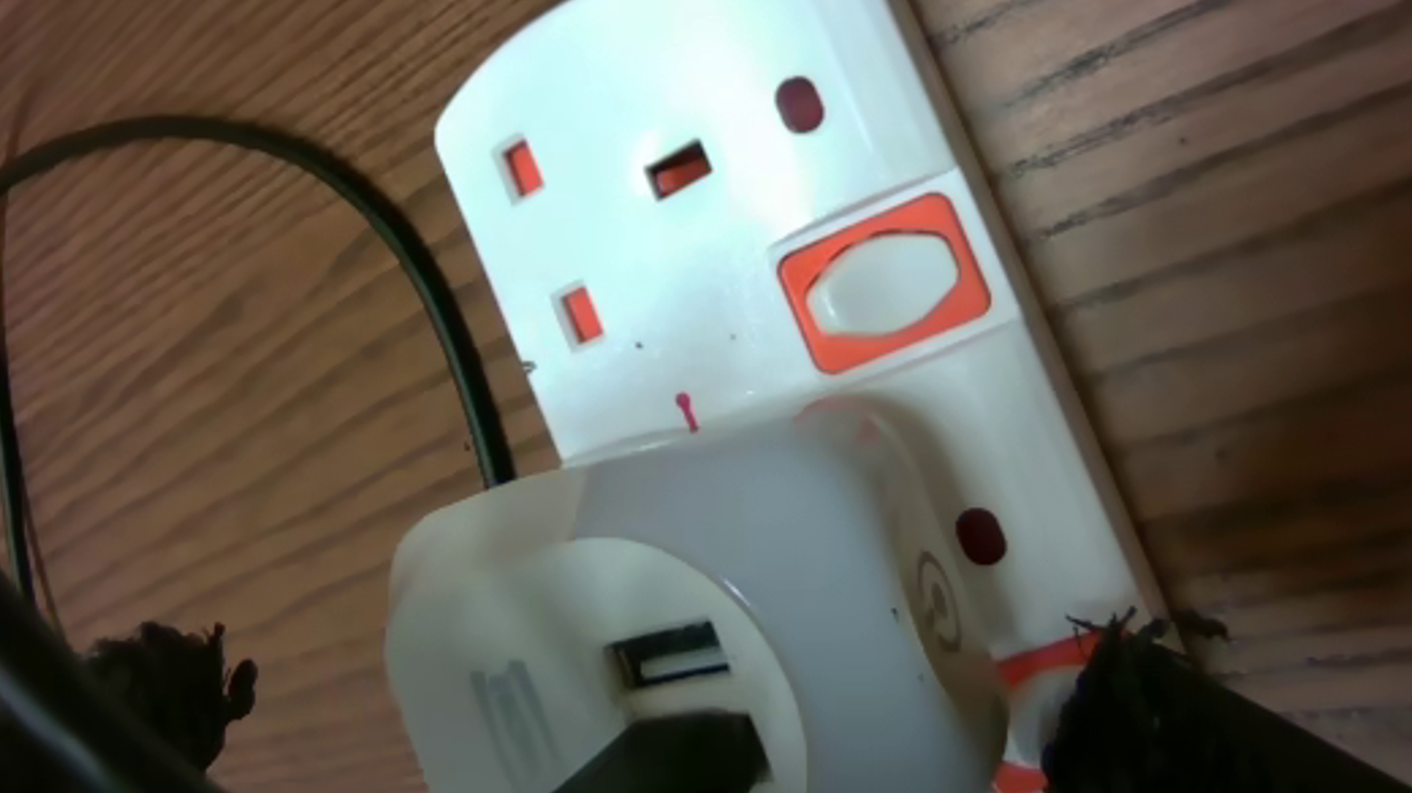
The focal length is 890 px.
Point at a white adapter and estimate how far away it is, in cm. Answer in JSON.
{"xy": [691, 631], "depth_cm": 8.1}
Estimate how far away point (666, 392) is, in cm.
11.6
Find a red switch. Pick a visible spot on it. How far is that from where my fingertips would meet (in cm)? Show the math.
Where the fingertips would meet: at (652, 678), depth ≈ 9.5 cm
Red switch: at (886, 281), depth ≈ 10.3 cm
Ahead = object depth - fingertip depth = 10.3 - 9.5 = 0.8 cm
Right of the fingertips ≈ 2.7 cm
Down from the fingertips ≈ -4.3 cm
Distance = √(ahead² + right² + down²) = √(0.8² + 2.7² + (-4.3)²) = 5.1 cm
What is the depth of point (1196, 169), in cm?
10.7
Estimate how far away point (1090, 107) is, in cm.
11.1
